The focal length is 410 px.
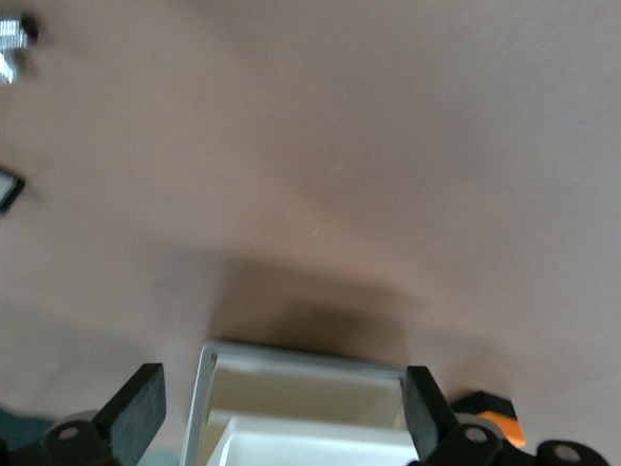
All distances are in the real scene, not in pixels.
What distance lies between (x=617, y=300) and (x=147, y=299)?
51.9 centimetres

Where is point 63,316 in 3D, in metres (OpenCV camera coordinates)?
(-0.294, 0.100, 0.485)

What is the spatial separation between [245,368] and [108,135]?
0.325 meters

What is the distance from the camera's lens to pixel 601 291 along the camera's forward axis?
0.432 meters

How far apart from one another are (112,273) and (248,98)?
25.5 cm

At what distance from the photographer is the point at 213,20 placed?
247 millimetres

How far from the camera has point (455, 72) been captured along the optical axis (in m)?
0.267

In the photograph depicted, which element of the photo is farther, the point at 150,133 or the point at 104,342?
the point at 104,342

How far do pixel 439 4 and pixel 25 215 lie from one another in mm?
376

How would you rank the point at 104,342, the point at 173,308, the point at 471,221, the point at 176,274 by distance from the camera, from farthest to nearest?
the point at 104,342 > the point at 173,308 > the point at 176,274 > the point at 471,221

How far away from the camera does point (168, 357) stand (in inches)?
21.82

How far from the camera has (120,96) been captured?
0.283 meters

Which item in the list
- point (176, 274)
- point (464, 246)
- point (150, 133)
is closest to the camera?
point (150, 133)

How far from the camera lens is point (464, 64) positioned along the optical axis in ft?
0.863

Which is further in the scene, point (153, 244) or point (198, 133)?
point (153, 244)

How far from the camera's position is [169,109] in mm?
290

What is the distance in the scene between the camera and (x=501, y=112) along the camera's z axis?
287mm

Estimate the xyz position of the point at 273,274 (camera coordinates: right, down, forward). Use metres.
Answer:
(-0.038, 0.042, 0.421)

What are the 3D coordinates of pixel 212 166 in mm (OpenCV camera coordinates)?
(-77, -53, 324)

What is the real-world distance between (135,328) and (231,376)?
13.5 cm

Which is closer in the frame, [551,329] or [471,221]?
[471,221]

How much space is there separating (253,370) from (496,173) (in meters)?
0.368

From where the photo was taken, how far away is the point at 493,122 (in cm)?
29.2
